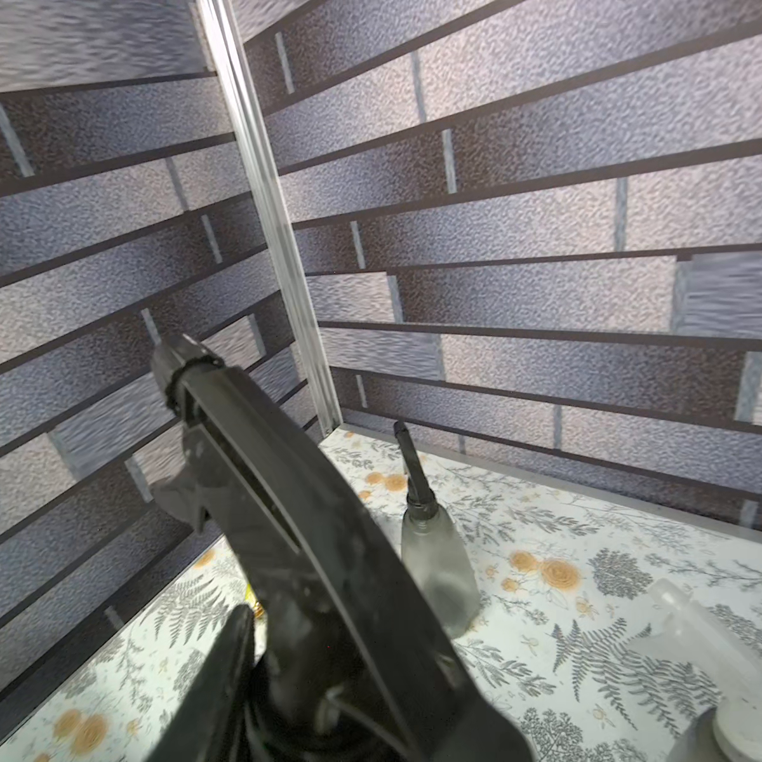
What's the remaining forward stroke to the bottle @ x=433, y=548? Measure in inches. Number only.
10.1
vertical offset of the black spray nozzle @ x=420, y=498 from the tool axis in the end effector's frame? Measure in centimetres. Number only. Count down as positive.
19.2
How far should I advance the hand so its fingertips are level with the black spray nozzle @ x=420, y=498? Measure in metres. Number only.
0.266
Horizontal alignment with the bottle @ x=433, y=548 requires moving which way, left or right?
right
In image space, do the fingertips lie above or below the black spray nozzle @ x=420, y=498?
below
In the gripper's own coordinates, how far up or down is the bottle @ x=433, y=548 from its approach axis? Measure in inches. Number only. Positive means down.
9.6
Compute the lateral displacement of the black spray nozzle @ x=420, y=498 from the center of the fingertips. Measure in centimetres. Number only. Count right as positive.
9.8
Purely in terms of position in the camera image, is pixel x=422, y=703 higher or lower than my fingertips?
lower
